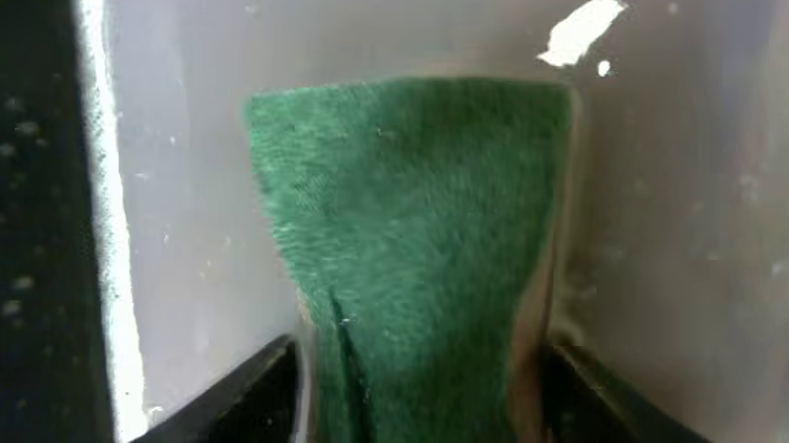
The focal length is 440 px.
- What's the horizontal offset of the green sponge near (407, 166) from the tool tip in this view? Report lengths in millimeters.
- left 2 mm
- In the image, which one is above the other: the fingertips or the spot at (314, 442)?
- the fingertips
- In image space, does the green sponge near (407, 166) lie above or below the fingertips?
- above
